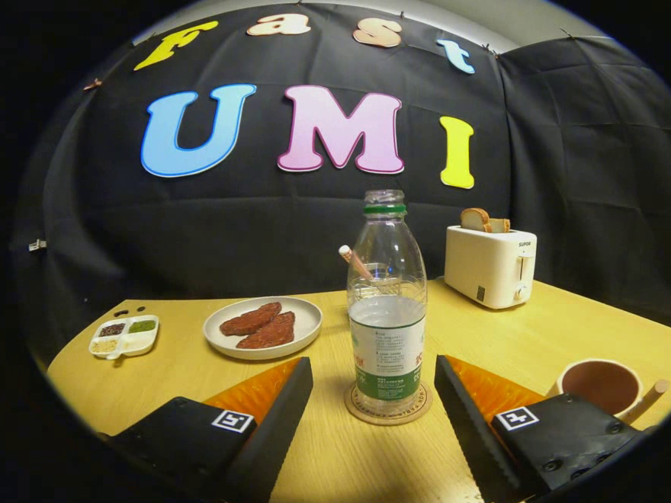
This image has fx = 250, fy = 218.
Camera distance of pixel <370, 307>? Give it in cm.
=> 16.2 cm
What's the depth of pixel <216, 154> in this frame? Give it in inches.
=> 20.2 in
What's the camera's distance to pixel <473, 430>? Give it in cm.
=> 5.9 cm
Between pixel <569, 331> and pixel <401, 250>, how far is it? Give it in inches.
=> 14.5 in
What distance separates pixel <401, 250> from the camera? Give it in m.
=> 0.163 m
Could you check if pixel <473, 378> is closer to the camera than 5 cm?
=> no
